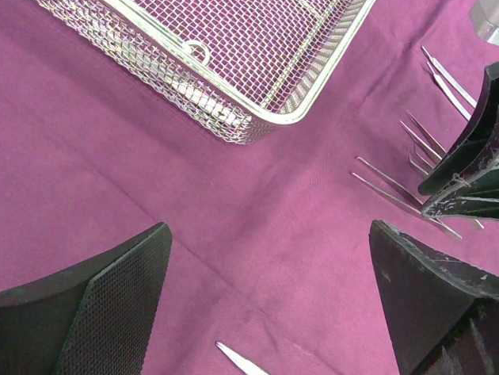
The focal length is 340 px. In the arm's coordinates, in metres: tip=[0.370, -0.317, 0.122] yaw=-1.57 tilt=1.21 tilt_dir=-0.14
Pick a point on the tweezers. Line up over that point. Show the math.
Tweezers: at (230, 353)
Spot straight below the gripper: (217, 253)
Offset right in the picture ≈ 0.014 m
Offset up in the picture ≈ -0.064 m
Picture right, in the arm's axes = (cos(yaw), sin(yaw)) = (cos(-1.57), sin(-1.57)) = (0.001, -1.000)
Picture up, in the arm's axes = (-sin(yaw), cos(yaw)) = (1.000, 0.001)
Move = offset right * picture right + offset up * picture up = 0.014 * (0.001, -1.000) + (-0.064) * (1.000, 0.001) = (-0.064, -0.014) m
Goal = tip + move = (0.370, -0.317) + (-0.064, -0.014) = (0.306, -0.331) m
Length of the move = sqrt((-0.064)^2 + (-0.014)^2) = 0.066 m
Lined up to begin with (within 0.02 m)? 0.066 >= 0.02, so no
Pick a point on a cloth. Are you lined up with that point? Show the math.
Cloth: at (72, 161)
Spot straight below the gripper: (217, 253)
Offset right in the picture ≈ -0.097 m
Offset up in the picture ≈ 0.052 m
Picture right, in the arm's axes = (cos(yaw), sin(yaw)) = (cos(-1.57), sin(-1.57)) = (0.001, -1.000)
Picture up, in the arm's axes = (-sin(yaw), cos(yaw)) = (1.000, 0.001)
Move = offset right * picture right + offset up * picture up = -0.097 * (0.001, -1.000) + 0.052 * (1.000, 0.001) = (0.052, 0.097) m
Goal = tip + move = (0.370, -0.317) + (0.052, 0.097) = (0.422, -0.220) m
Length of the move = sqrt(0.052^2 + 0.097^2) = 0.110 m
Lined up (within 0.02 m)? 0.110 >= 0.02, so no
